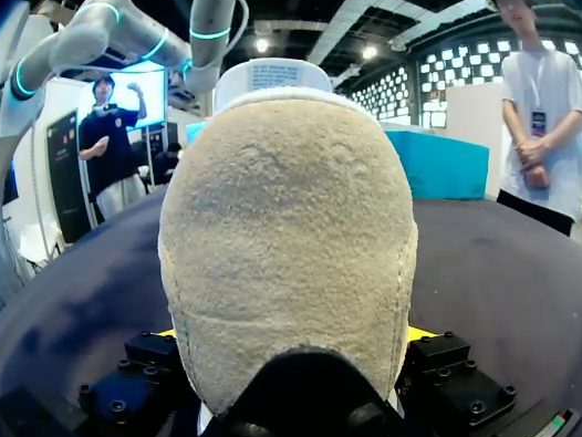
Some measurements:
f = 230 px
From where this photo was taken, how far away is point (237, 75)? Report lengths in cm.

Approximately 12.0 cm.

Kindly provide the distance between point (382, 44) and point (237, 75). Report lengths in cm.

Straight line: 656.3 cm.

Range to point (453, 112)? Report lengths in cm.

Its depth is about 403.2 cm.

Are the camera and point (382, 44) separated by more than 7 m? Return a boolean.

false

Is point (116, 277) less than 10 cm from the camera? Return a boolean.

false

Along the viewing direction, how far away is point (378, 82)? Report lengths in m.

Looks like 5.829 m.

